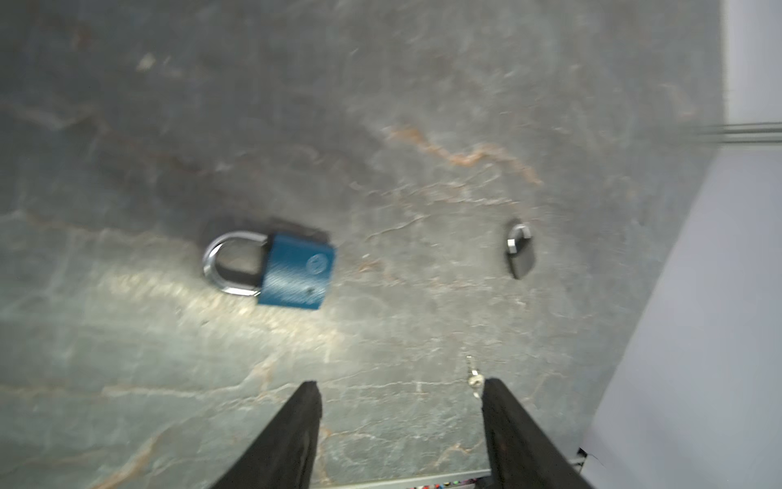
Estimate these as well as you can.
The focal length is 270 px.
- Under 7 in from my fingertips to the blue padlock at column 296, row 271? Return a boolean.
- True
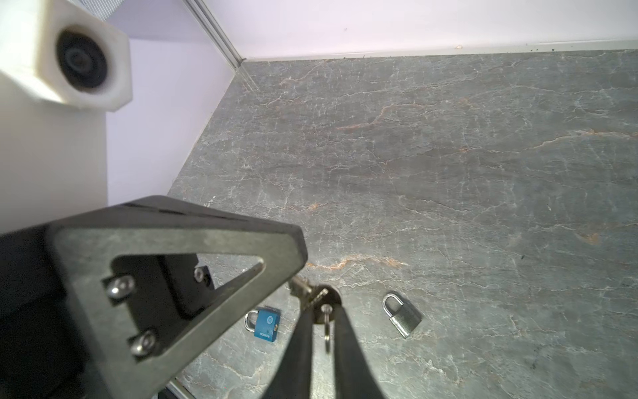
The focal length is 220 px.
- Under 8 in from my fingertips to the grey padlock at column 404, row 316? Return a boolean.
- False
